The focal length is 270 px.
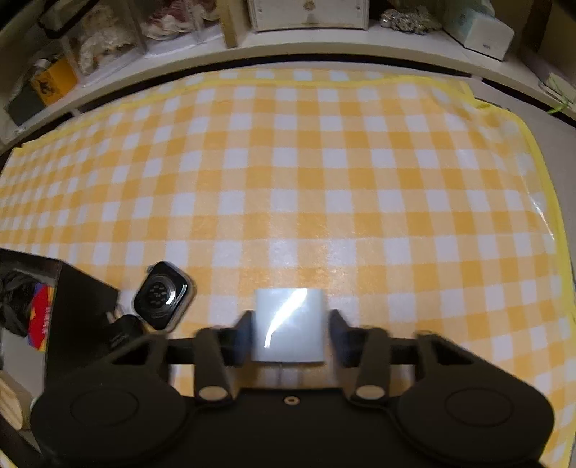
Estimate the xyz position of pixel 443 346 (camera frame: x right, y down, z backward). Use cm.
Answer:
(5.1, 3.2, -7.6)

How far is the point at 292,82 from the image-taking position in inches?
9.08

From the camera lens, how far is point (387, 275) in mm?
170

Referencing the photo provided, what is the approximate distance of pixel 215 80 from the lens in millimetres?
230

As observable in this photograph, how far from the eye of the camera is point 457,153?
189mm

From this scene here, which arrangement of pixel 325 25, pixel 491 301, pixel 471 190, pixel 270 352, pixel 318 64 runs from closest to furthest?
1. pixel 270 352
2. pixel 491 301
3. pixel 471 190
4. pixel 318 64
5. pixel 325 25

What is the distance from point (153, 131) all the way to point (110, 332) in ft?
0.613

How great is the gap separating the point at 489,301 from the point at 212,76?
33.0 centimetres

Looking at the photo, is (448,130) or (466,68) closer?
(448,130)

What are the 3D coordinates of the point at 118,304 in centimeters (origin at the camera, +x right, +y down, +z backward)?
(-13.4, 4.1, -17.1)

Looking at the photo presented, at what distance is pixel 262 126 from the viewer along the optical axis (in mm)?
212

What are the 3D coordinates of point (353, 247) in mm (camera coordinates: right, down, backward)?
(40, -2, -178)

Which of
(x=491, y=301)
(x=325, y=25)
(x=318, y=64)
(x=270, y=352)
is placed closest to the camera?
(x=270, y=352)

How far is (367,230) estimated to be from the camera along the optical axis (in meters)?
0.181

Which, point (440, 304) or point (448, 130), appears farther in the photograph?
point (448, 130)

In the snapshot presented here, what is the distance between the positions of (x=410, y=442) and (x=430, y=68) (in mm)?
425

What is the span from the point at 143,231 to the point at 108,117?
0.183m

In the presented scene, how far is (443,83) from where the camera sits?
21.6 cm

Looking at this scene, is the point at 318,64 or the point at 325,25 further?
the point at 325,25

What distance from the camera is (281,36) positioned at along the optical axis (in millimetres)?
286

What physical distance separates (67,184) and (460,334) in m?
0.394

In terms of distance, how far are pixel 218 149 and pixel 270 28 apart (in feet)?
0.856

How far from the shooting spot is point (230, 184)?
0.196m
